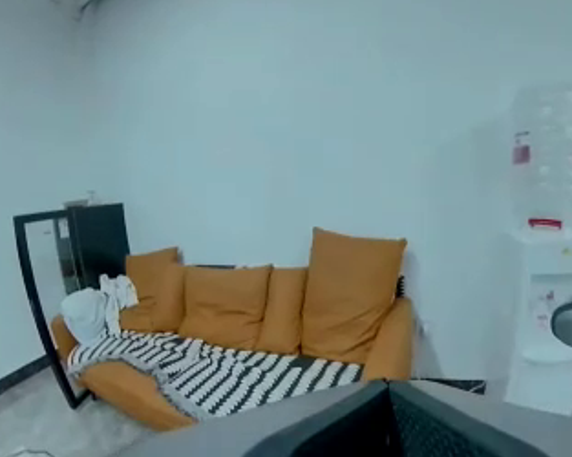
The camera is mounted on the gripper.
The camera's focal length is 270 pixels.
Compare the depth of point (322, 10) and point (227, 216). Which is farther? Point (227, 216).
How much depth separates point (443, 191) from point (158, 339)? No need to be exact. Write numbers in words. Forty centimetres.
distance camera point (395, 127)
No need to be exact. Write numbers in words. One hundred four centimetres.
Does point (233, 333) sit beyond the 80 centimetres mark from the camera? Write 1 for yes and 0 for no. 1
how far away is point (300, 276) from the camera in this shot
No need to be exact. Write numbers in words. One hundred twenty-two centimetres.
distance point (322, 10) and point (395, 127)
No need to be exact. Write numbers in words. Sixty-nine centimetres.
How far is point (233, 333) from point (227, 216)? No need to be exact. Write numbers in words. Sixty centimetres.
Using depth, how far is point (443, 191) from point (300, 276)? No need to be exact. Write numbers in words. Seventy-two centimetres.
